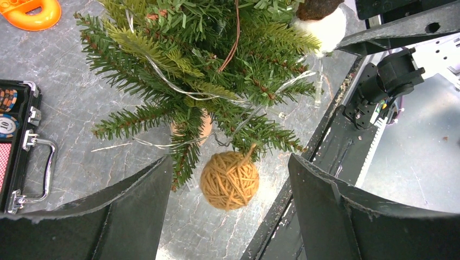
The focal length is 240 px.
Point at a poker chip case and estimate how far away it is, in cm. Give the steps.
Position in the image: (19, 92)
Opposite edges: (28, 81), (28, 202)
Size in the image = 202 - 81 = 121 px
Physical size: about 20.0 cm
Depth = focal length * physical size / size in the image = 240 * 20.0 / 121 = 39.7 cm
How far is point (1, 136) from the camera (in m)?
0.367
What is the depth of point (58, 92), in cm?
43.3
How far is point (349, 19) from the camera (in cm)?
69.2
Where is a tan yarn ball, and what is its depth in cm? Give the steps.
Position in the image: (229, 181)
Opposite edges: (201, 187), (257, 173)
Size in the image = sqrt((257 - 201)^2 + (187 - 173)^2) = 58 px
Physical size: about 5.1 cm
Depth = focal length * physical size / size in the image = 240 * 5.1 / 58 = 21.1 cm
